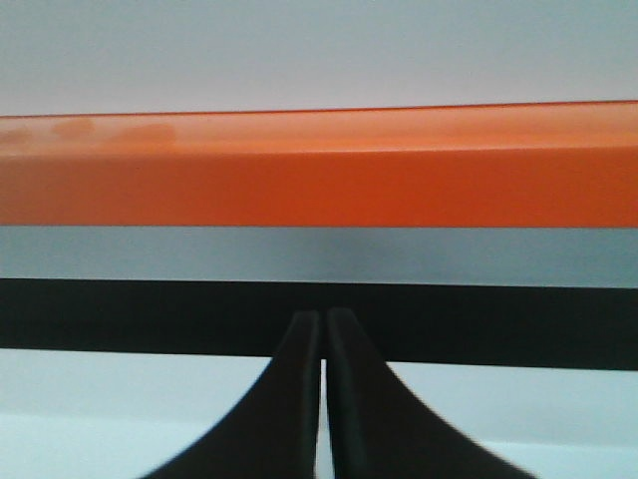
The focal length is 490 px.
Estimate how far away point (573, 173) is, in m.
0.115
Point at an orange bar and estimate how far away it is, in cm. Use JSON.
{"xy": [496, 165], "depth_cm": 11.5}
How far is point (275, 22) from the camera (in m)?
0.126
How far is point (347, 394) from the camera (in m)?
0.082
